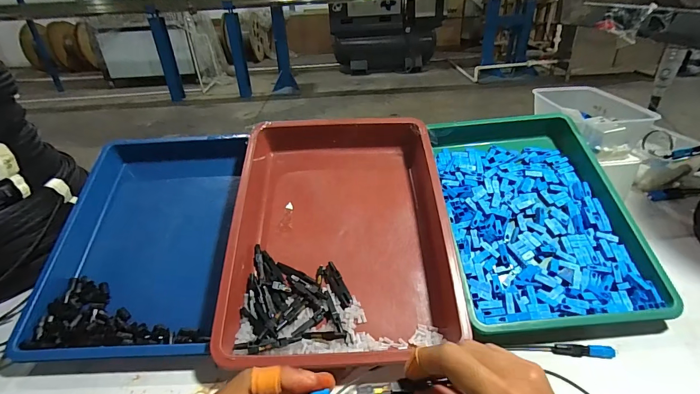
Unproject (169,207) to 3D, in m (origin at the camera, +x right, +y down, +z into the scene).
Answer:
(-0.268, 0.015, 0.535)

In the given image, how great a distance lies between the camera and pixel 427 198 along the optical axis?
510 millimetres

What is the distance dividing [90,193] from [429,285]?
486 mm

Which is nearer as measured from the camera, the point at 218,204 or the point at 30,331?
the point at 30,331

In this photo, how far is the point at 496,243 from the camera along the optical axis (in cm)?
47.0

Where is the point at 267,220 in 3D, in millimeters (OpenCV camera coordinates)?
(-115, 32, 505)

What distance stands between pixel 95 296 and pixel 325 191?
1.060ft

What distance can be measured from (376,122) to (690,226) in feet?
1.636

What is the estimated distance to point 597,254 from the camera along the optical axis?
459 mm

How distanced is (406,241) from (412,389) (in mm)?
242

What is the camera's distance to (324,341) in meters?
0.403

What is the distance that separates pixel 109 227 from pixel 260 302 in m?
0.260

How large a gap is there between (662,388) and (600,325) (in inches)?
2.85

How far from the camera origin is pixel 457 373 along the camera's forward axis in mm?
225

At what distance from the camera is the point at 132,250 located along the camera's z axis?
1.611 ft

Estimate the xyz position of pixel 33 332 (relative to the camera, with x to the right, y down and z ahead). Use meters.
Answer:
(-0.355, 0.152, 0.404)

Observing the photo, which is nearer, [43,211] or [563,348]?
[563,348]

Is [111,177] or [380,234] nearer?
[380,234]

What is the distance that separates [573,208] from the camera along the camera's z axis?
49.7 cm

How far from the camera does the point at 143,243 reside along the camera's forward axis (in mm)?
497

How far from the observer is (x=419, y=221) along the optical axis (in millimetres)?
500
